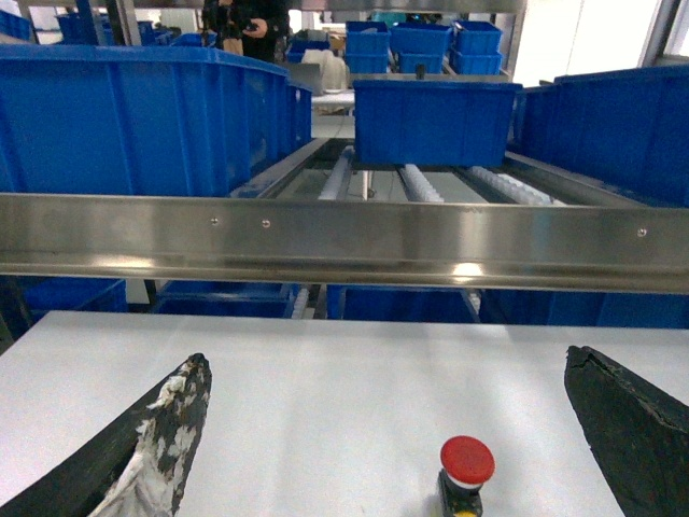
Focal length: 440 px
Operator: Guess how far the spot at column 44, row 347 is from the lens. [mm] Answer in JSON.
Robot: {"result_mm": 512}
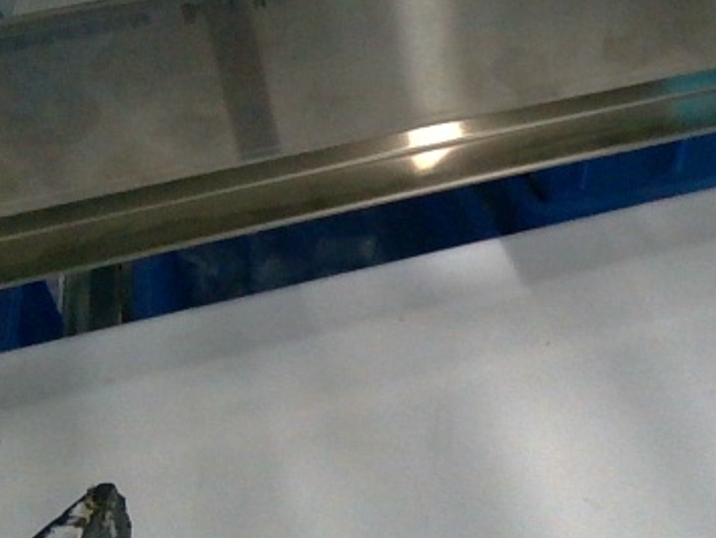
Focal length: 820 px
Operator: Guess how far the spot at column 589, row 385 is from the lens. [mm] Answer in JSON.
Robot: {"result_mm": 359}
